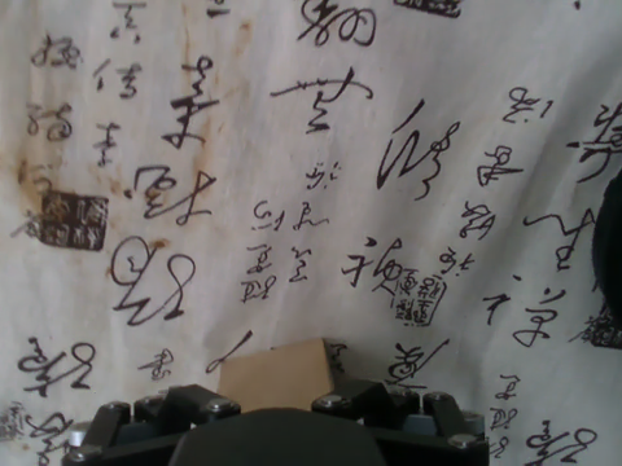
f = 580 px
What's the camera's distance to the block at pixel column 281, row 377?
around 11.5 in

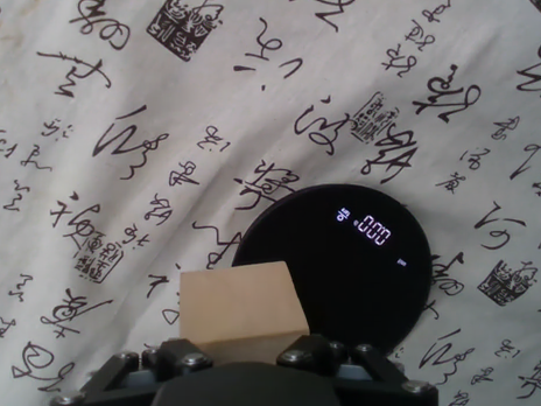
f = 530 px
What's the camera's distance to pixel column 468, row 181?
around 14.9 in

